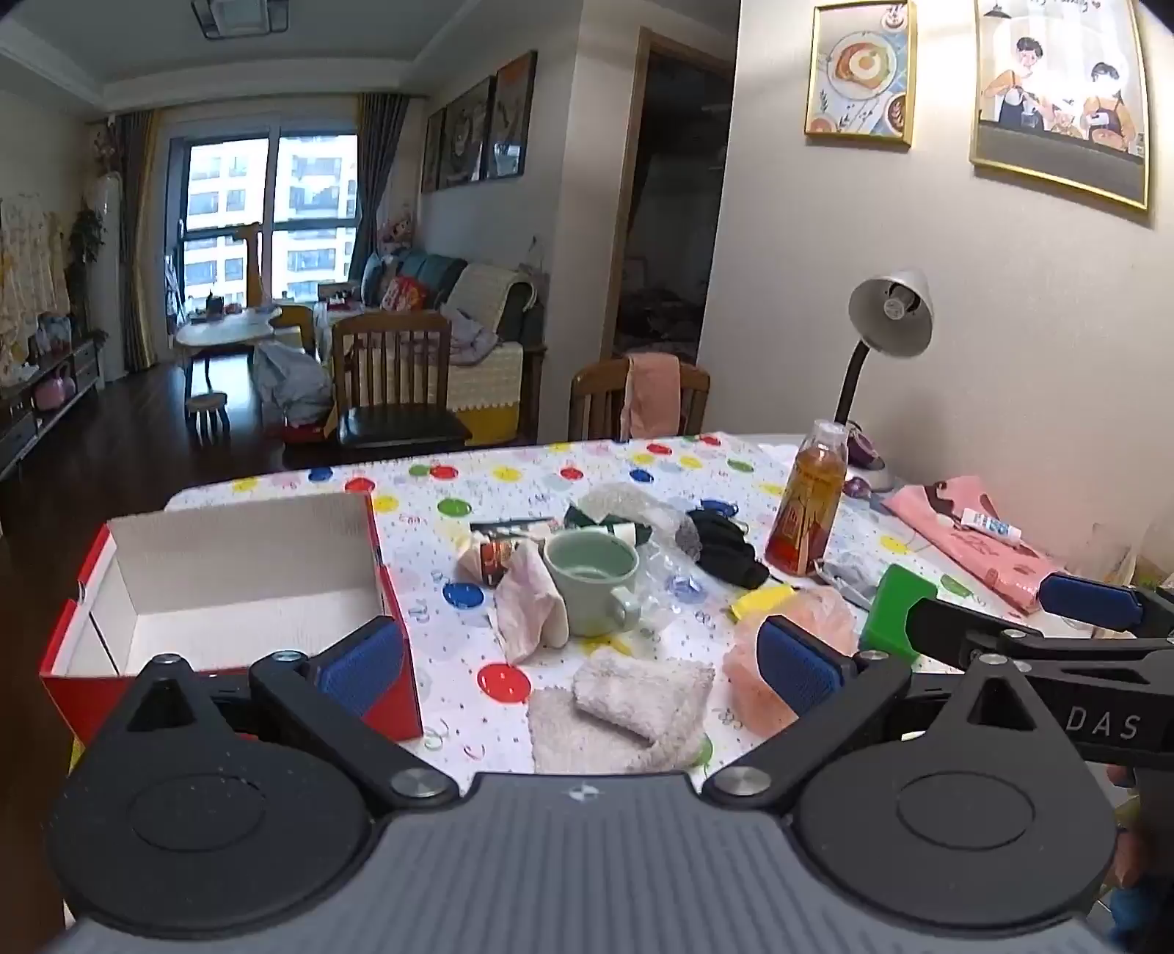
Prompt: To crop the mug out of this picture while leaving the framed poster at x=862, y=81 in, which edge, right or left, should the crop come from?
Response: left

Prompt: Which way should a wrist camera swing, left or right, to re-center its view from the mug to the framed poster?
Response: right

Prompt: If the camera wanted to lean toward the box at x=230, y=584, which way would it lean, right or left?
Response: left

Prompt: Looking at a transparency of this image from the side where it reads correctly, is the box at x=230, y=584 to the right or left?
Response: left

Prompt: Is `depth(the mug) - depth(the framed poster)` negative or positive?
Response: negative

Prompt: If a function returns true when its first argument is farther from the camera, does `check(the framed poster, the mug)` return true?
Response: yes

